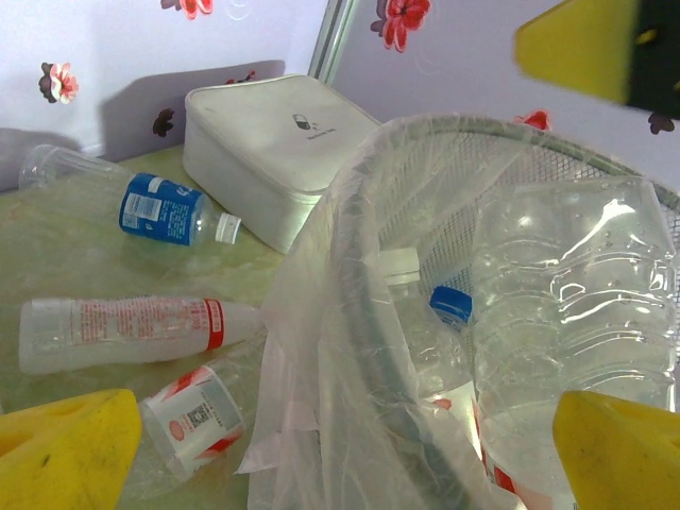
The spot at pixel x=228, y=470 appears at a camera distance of 32 centimeters.
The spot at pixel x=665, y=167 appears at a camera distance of 55 centimeters.
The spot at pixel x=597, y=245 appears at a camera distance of 22 centimeters.
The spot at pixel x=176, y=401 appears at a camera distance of 28 centimeters.
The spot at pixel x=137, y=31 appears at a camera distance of 46 centimeters.
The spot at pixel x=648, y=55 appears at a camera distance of 12 centimeters.
